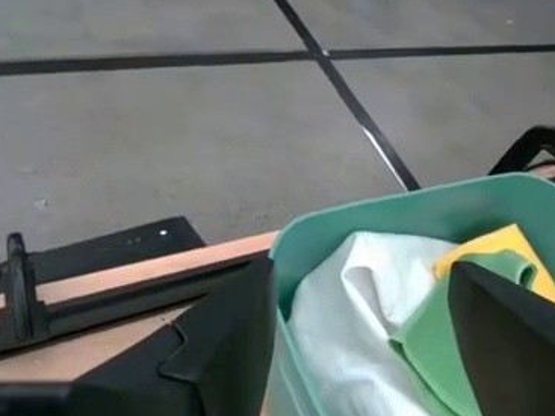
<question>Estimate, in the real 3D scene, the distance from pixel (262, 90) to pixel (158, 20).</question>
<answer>0.56m</answer>
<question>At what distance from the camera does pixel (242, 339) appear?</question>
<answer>0.08m</answer>
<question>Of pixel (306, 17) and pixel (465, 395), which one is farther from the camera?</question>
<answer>pixel (306, 17)</answer>
